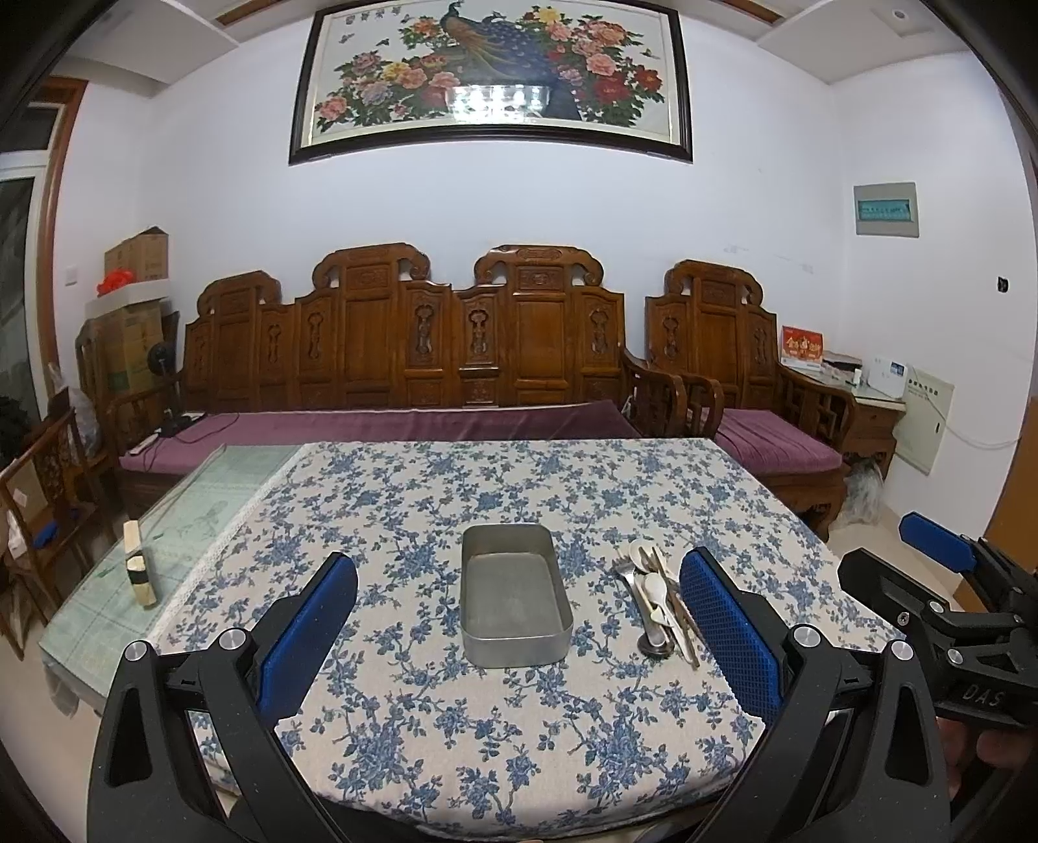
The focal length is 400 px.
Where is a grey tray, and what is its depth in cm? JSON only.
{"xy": [517, 616], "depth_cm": 46.2}
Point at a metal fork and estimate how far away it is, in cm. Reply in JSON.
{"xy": [657, 645], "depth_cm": 40.6}
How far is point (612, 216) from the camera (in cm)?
145.7
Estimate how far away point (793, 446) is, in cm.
116.6
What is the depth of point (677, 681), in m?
0.359
